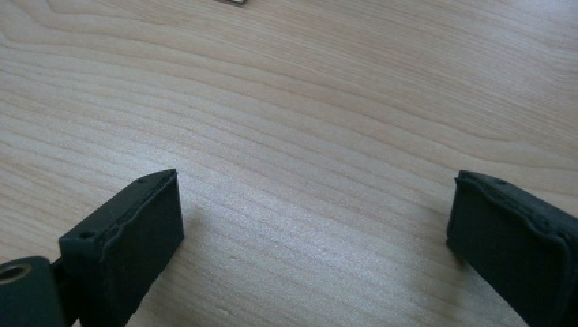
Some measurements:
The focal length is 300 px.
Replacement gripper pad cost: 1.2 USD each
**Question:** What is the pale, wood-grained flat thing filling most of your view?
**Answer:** a wooden tabletop

**Question:** Is it more than 70 mm from the camera to the spot at pixel <196, 106>? (Y/N)
**Answer:** Y

**Question:** Quick one: the bare wooden table near <307, 102> nearer the lens than the spot at pixel <558, 14>? (Y/N)
**Answer:** Y

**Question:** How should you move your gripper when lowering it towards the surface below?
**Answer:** Slowly, stopping before pressing hard

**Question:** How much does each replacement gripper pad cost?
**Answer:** Each replacement gripper pad costs 1.2 USD.

**Question:** Does the spot at pixel <311, 49> or the spot at pixel <473, 222> sit farther from the camera? Reply in plain English.
**Answer:** The farther one is the spot at pixel <311, 49>.

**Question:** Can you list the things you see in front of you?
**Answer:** a wooden table, two black gripper fingers, and the edge of a dark object at the top

**Question:** distance from camera to the spot at pixel <220, 67>? Reply in plain English.
**Answer:** I'd estimate 132 mm.

